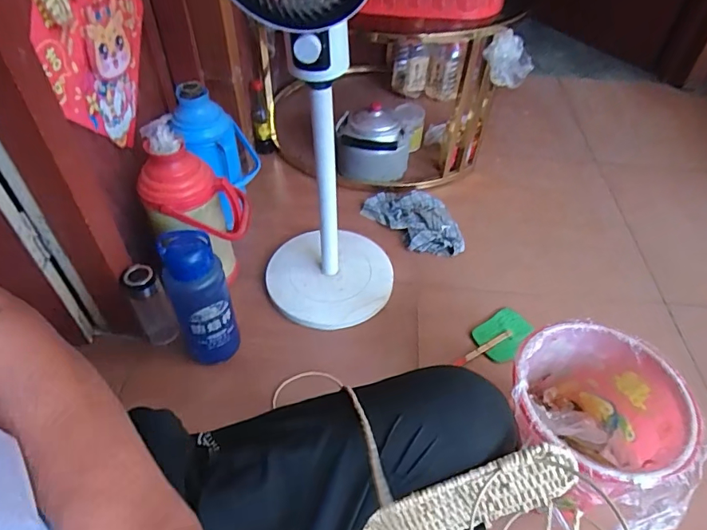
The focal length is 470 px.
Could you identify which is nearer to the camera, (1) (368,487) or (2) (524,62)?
(1) (368,487)

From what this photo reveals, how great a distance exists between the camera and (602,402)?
2.711ft

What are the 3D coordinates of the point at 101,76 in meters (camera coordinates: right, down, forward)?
(-0.460, -0.345, 0.856)

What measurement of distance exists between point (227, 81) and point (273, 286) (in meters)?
0.51

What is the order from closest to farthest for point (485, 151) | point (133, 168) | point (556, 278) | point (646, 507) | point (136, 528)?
1. point (136, 528)
2. point (646, 507)
3. point (133, 168)
4. point (556, 278)
5. point (485, 151)

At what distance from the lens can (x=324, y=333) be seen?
103.2cm

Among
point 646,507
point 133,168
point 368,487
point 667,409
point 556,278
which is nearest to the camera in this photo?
point 368,487

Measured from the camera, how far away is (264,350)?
3.311 ft

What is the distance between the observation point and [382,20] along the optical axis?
1080 millimetres

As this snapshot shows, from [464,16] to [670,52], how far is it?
1182 millimetres

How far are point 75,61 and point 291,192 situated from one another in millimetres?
631

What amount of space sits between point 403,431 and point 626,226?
1.20 metres

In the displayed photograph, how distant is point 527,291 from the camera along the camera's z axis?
3.647 feet

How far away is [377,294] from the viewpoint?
41.98 inches

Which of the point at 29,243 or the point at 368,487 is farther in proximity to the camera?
the point at 29,243

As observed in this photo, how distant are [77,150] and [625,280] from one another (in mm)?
1204

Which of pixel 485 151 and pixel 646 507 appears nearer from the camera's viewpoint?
pixel 646 507

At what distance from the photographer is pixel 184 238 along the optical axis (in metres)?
0.78

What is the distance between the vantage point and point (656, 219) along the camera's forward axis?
133.4cm

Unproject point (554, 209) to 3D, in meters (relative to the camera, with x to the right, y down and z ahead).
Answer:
(0.566, -0.156, 1.321)

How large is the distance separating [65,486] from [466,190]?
1.25 meters

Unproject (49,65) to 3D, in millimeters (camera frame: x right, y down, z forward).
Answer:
(-474, -311, 729)

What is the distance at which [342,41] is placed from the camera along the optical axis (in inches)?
25.67
